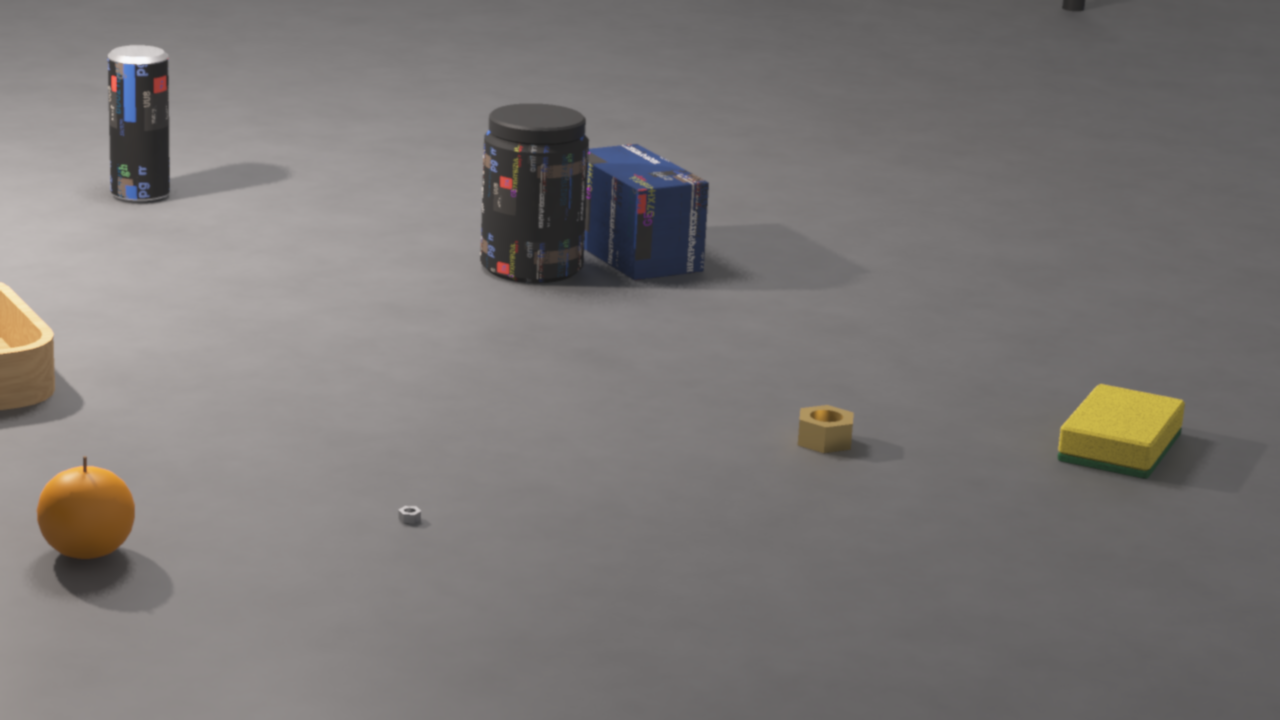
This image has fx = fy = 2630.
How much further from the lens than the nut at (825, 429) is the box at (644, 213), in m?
0.33 metres
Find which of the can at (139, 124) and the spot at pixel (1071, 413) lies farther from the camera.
The can at (139, 124)
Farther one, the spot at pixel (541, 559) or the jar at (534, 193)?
The jar at (534, 193)
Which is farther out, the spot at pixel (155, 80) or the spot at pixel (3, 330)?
The spot at pixel (155, 80)
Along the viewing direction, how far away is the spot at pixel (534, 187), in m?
2.17 metres
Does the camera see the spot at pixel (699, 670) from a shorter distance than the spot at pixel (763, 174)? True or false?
True
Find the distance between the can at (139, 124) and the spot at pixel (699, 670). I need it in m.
0.99 metres
